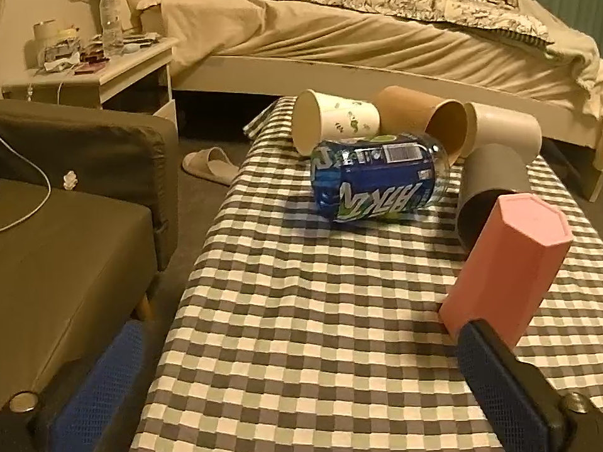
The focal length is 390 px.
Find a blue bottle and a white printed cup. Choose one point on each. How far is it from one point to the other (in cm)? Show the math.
Blue bottle: at (381, 176), depth ≈ 29.7 cm
White printed cup: at (321, 117), depth ≈ 37.6 cm
Gap across the image ≈ 7.9 cm
Depth gap = 37.6 − 29.7 = 7.9 cm
Distance = √(gap across the image² + depth gap²) = √(7.9² + 7.9²) = 11.2 cm
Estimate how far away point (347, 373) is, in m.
0.213
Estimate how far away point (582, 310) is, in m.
0.251
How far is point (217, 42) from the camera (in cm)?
125.6
